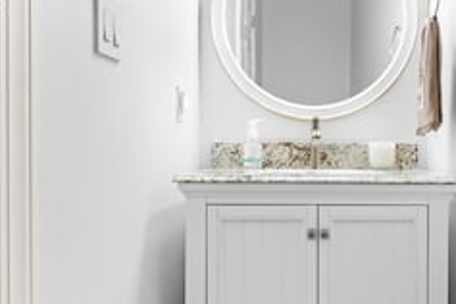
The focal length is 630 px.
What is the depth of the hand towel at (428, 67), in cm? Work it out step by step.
Endpoints: (431, 16), (430, 132)
Actual size ≈ 36.8 cm
Size in pixels = √((431 - 430)² + (132 - 16)²) = 116 px
Distance from the camera = focal length × actual size / size in pixels = 630 × 36.8 / 116 = 199.9 cm
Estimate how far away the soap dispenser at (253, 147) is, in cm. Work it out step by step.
Endpoints: (252, 118), (252, 169)
Actual size ≈ 18.4 cm
Size in pixels = 169 - 118 = 51 px
Distance from the camera = focal length × actual size / size in pixels = 630 × 18.4 / 51 = 227.3 cm
